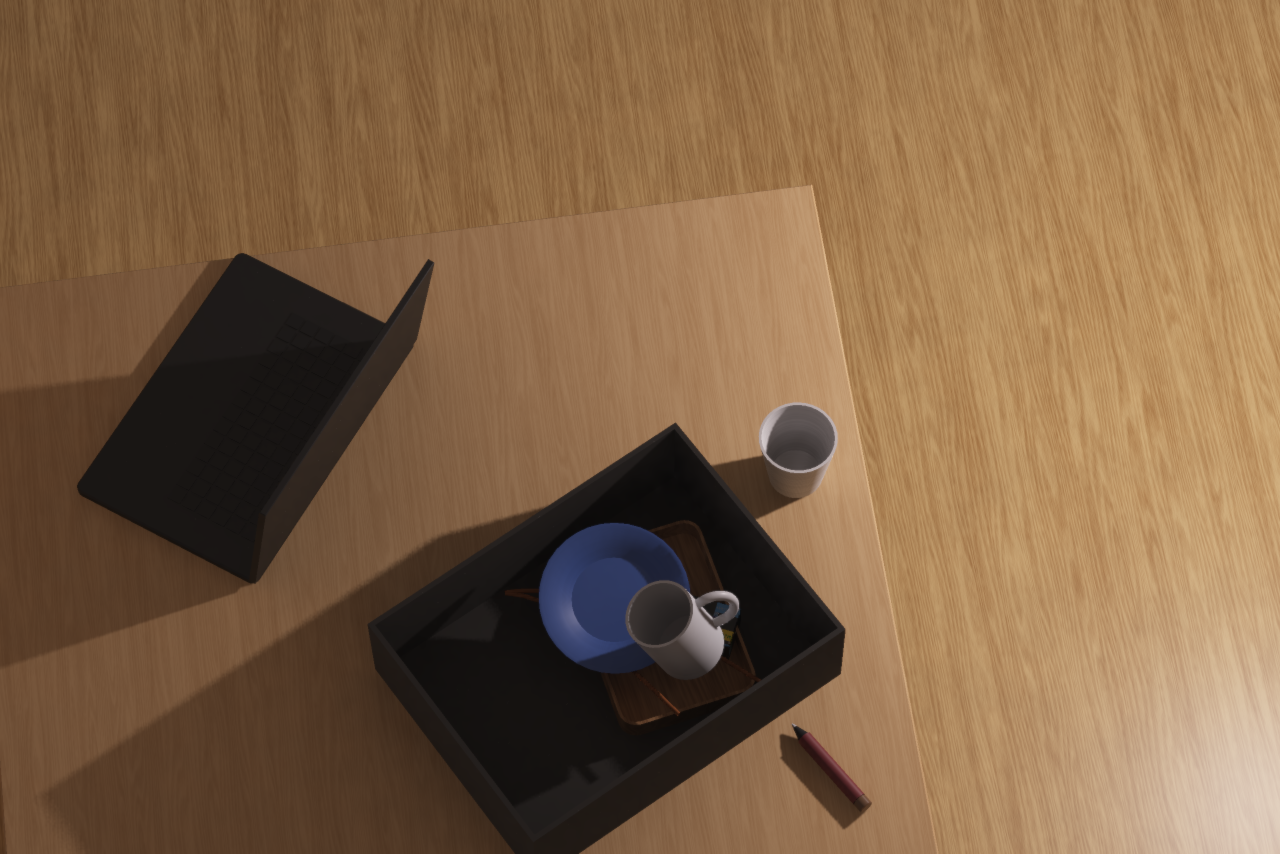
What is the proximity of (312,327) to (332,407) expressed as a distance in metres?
0.293

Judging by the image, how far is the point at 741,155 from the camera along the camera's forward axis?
5.102 metres

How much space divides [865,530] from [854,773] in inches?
11.21

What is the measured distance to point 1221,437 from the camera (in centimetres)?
490.7

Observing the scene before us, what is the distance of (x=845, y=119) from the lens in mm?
5126

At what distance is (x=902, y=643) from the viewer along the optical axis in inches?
188.16

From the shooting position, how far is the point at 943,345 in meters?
4.970

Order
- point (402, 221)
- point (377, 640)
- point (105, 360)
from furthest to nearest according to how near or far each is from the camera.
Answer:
point (402, 221) → point (105, 360) → point (377, 640)

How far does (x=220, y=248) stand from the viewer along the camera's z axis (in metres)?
5.042

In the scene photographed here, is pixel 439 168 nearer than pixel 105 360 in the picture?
No

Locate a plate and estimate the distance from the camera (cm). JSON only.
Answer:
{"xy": [603, 593], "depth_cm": 403.0}

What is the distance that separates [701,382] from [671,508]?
161 millimetres

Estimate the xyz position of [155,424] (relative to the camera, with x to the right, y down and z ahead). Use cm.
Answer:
(-53.6, -0.3, 418.9)

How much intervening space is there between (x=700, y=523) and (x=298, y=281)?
0.541 meters

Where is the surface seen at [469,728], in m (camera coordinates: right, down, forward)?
(-0.182, 0.321, 4.034)

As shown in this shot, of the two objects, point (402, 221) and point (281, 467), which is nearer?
point (281, 467)

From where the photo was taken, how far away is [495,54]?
5.176 meters

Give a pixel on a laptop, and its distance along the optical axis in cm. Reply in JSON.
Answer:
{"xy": [250, 414], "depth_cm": 419.4}

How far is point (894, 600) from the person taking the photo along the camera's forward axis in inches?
189.21
